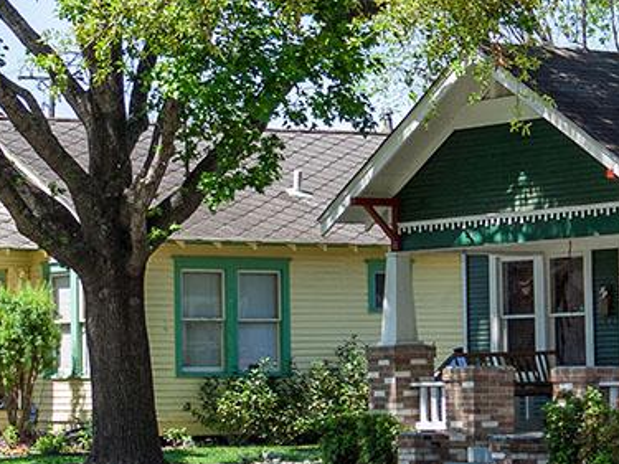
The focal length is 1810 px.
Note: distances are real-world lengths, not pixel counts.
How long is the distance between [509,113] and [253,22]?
3.85m

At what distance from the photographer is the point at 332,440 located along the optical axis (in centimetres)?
2264

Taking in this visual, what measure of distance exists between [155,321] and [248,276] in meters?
1.97

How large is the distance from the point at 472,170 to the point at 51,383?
10308mm

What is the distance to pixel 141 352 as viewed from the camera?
2184 cm

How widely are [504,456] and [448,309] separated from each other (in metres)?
11.7

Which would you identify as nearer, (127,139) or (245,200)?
(127,139)

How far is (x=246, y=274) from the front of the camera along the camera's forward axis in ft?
98.6

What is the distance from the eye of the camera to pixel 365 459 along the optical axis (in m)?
21.9

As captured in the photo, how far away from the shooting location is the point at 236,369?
1167 inches

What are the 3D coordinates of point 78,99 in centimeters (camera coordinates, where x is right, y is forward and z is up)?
(-276, 2160, 158)

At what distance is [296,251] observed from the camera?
30.2 metres

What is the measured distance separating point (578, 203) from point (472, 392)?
243 centimetres

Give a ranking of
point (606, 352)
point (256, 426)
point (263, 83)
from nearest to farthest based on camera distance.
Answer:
point (263, 83), point (606, 352), point (256, 426)

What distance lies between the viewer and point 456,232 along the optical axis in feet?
72.4

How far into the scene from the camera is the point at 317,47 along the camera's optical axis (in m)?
19.3

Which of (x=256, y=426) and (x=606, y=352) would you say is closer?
(x=606, y=352)

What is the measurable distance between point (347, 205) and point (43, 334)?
746 centimetres

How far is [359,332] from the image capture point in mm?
30702

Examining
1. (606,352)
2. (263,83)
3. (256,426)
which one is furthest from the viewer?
(256,426)

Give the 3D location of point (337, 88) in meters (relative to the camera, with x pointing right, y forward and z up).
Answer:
(0.32, 20.61, 1.63)

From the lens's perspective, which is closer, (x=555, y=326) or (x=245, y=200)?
(x=555, y=326)

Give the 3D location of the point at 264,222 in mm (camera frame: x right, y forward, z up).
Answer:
(-741, 30051, 164)
